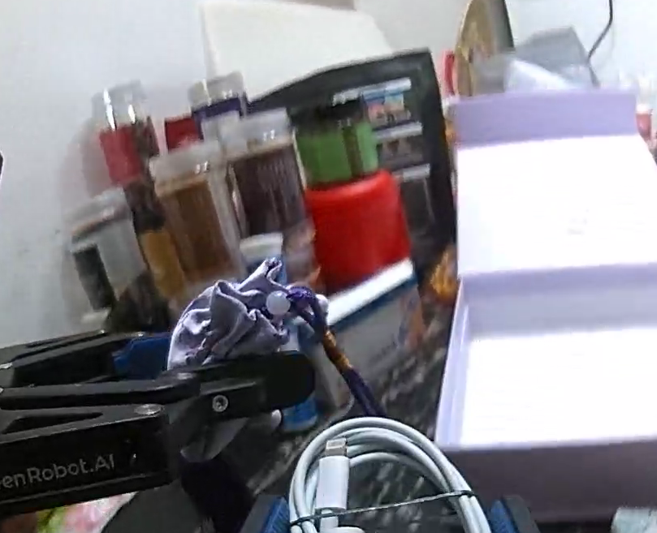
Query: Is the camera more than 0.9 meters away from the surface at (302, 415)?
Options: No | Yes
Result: No
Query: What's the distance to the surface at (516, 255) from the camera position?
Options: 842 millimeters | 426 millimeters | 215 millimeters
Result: 426 millimeters
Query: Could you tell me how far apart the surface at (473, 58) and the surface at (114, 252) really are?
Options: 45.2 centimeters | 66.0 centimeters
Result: 66.0 centimeters
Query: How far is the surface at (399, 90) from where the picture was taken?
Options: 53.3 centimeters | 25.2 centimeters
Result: 53.3 centimeters
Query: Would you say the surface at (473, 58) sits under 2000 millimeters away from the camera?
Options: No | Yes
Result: Yes
